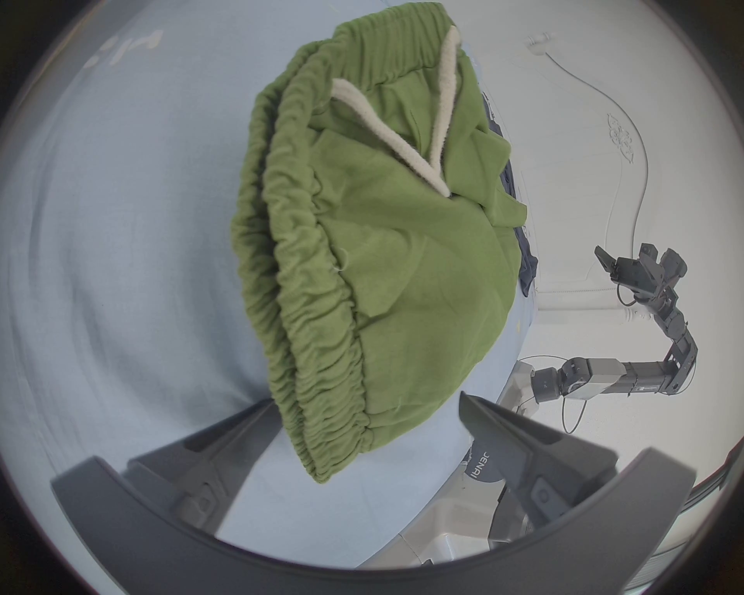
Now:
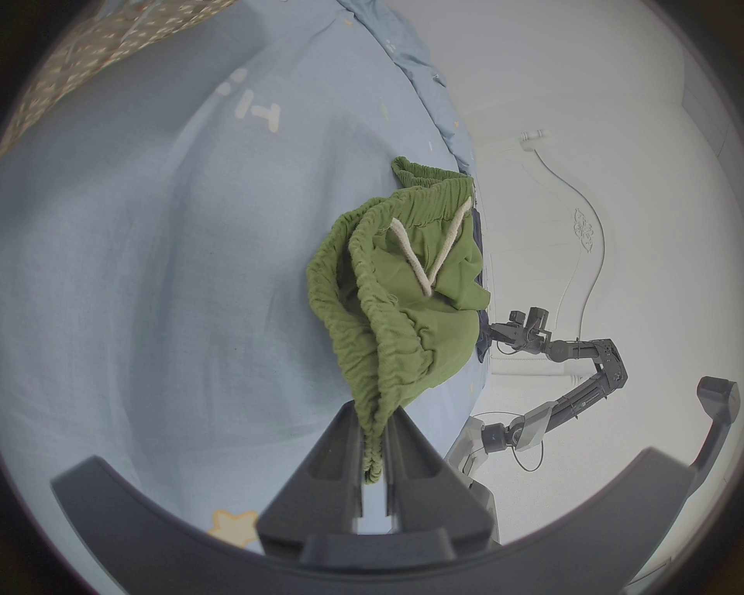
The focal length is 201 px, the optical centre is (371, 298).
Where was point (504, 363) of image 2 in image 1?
[551, 297]
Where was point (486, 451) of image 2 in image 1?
[537, 401]
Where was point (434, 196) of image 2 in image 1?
moved
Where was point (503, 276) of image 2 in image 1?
[539, 195]
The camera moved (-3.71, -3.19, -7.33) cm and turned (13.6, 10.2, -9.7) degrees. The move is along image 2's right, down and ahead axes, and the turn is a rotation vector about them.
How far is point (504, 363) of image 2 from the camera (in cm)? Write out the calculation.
In image 1: (551, 297)
Lens distortion: too large to triangulate
Depth: about 83.6 cm
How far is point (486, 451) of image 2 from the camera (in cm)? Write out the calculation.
In image 1: (537, 401)
Lens distortion: too large to triangulate
Depth: about 43.3 cm
